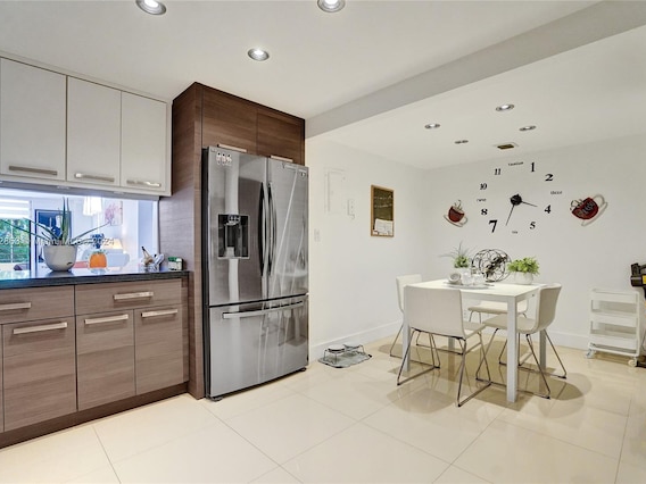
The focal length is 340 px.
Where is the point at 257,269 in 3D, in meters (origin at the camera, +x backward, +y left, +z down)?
(-2.92, 0.55, 0.24)

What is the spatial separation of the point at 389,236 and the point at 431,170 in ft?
4.77

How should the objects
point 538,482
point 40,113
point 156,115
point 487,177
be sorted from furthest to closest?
point 487,177, point 156,115, point 40,113, point 538,482

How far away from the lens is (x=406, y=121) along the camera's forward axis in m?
3.29

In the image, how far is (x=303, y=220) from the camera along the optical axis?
10.7 ft

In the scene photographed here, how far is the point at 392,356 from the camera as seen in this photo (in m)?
3.75

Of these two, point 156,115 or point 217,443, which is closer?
point 217,443

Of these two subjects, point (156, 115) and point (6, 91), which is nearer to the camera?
point (6, 91)

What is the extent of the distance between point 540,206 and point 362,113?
9.36ft

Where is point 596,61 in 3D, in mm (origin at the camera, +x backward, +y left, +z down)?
(-2190, -1777, -1170)

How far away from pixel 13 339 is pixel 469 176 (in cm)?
507

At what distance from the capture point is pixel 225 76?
256 centimetres

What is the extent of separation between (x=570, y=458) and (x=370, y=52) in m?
2.69

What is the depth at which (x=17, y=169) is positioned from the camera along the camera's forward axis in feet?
7.60

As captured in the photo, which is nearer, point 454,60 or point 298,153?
point 454,60

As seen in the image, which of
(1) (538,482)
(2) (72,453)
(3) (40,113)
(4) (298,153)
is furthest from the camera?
(4) (298,153)

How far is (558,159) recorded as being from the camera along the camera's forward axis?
4129 millimetres

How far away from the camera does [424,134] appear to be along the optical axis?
3.69 metres

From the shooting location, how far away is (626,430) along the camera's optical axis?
7.10 feet

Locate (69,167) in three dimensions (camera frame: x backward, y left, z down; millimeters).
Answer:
(-2510, 1801, -531)

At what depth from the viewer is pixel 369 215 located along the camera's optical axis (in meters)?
4.37

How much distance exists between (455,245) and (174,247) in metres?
3.87

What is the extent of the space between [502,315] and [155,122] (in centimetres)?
363
